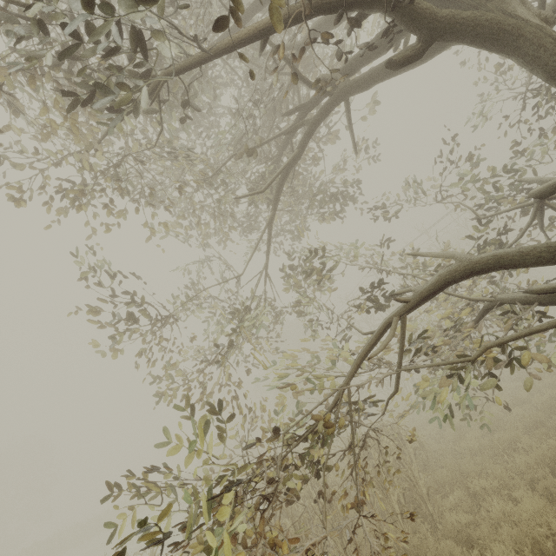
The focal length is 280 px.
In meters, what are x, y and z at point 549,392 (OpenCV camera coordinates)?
(9.70, 4.08, 9.94)

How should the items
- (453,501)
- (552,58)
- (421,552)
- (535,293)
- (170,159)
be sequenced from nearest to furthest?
(552,58) < (535,293) < (170,159) < (421,552) < (453,501)

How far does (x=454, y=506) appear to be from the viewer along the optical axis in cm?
637

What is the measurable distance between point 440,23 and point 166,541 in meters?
25.3

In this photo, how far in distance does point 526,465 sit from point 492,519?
2.13 m

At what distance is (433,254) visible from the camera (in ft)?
10.8

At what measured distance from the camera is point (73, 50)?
2.14 meters

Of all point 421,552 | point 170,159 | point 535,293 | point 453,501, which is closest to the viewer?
point 535,293

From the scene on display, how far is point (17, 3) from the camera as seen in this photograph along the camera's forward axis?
6.91 feet

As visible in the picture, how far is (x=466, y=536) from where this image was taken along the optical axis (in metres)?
5.50

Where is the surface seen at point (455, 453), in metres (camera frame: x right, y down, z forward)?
(5.75, 5.70, 9.00)

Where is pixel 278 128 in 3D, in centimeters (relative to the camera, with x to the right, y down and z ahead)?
(1, -345, 640)

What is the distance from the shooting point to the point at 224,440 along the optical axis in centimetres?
348

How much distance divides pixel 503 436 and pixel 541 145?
7.76m

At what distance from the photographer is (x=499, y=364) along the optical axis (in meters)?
3.41

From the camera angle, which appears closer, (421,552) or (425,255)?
(425,255)

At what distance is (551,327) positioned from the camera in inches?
111

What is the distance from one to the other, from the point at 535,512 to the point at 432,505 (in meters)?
2.75

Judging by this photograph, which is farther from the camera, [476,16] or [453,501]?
[453,501]

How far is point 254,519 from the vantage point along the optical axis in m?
2.91
